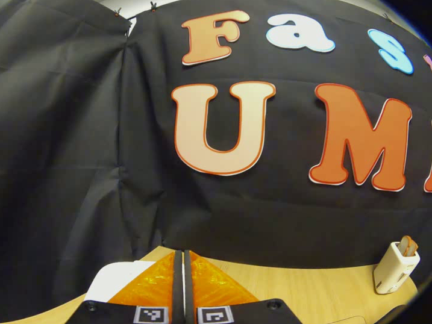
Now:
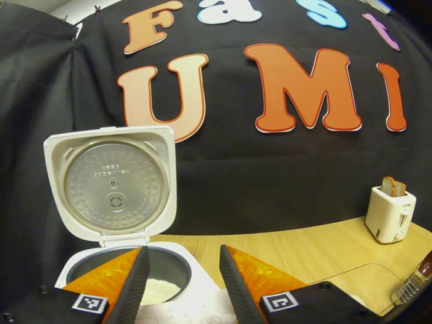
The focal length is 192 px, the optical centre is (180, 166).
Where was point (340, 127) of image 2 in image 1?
[385, 187]
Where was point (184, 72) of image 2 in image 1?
[247, 101]
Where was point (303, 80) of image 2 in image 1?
[367, 133]
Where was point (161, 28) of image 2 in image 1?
[225, 42]
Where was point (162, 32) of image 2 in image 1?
[227, 46]
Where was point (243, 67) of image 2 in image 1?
[309, 106]
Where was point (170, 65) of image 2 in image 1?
[233, 89]
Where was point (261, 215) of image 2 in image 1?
[286, 255]
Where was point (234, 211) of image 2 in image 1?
[263, 248]
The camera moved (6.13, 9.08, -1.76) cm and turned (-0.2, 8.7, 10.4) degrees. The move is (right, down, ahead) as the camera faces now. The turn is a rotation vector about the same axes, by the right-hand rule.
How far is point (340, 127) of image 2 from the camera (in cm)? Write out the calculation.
Match in image 1: (385, 187)
Lens distortion: too large to triangulate
Depth ≈ 41.2 cm
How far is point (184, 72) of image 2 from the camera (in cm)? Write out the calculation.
Match in image 1: (247, 101)
Lens distortion: too large to triangulate
Depth ≈ 53.3 cm
